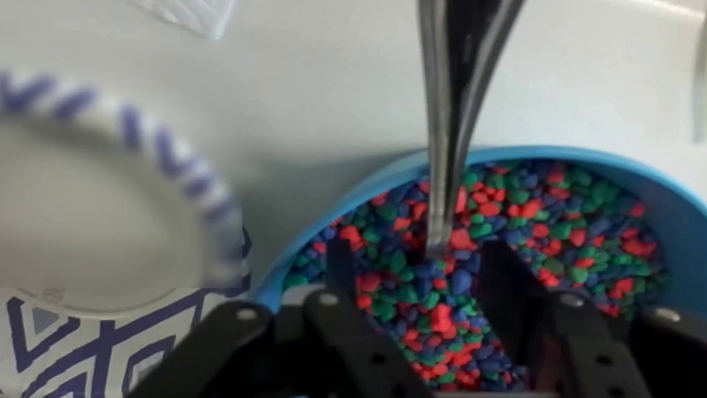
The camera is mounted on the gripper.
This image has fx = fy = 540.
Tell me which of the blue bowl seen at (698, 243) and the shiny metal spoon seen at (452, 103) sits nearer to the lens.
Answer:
the shiny metal spoon
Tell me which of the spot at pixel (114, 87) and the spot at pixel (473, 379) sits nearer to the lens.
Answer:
the spot at pixel (114, 87)
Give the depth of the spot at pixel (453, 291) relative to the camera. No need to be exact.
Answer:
20 centimeters
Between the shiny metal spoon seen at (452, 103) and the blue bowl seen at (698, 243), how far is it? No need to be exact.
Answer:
11 centimeters
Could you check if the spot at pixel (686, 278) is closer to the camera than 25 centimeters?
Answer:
yes
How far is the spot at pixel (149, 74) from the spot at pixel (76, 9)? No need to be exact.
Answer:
3 centimeters
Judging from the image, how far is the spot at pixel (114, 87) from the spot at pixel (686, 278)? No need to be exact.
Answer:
22 centimeters
